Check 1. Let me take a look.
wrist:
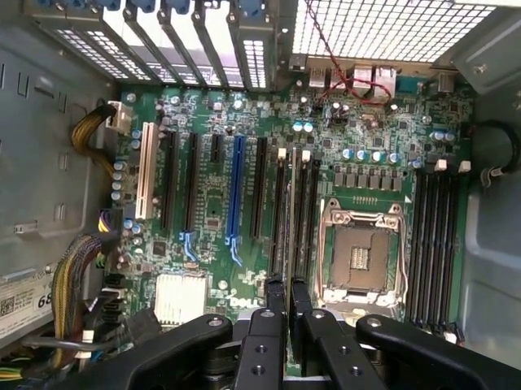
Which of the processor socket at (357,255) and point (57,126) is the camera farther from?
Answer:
processor socket at (357,255)
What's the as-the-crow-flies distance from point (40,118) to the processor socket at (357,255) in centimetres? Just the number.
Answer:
26.6
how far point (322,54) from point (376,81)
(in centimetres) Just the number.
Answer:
5.0
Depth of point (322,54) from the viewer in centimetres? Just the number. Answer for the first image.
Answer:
25.0
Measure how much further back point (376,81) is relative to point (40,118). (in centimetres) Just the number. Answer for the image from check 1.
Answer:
4.8
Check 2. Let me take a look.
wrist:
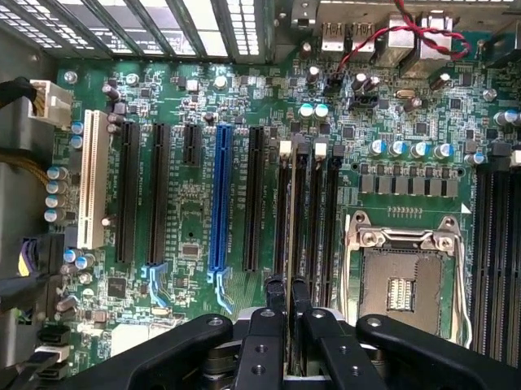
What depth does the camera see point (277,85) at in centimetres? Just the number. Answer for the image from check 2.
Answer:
20.6
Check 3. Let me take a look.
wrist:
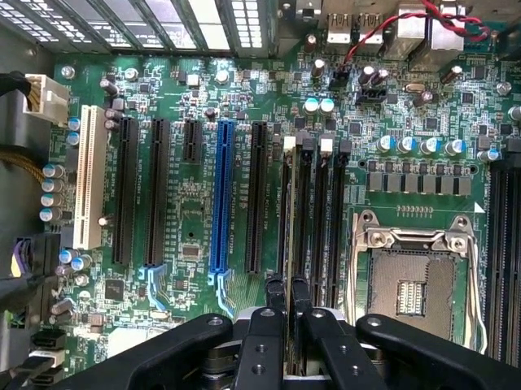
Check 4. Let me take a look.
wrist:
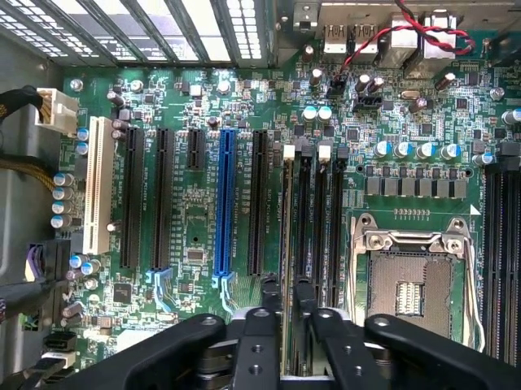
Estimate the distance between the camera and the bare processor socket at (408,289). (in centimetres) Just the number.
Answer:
19.5
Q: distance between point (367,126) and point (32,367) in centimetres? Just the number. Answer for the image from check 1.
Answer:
33.1
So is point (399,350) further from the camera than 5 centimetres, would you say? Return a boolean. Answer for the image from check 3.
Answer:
True
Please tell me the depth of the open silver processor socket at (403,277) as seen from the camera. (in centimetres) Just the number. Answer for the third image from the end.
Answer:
20.0
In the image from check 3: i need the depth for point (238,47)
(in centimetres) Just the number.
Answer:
18.8
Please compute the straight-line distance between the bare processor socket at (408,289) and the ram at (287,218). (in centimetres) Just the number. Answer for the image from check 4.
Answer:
8.6
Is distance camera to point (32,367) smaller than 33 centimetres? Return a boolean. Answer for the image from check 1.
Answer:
True
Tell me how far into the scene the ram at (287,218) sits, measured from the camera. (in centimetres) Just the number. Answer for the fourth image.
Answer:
20.1
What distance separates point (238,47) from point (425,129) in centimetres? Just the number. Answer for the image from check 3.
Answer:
12.3
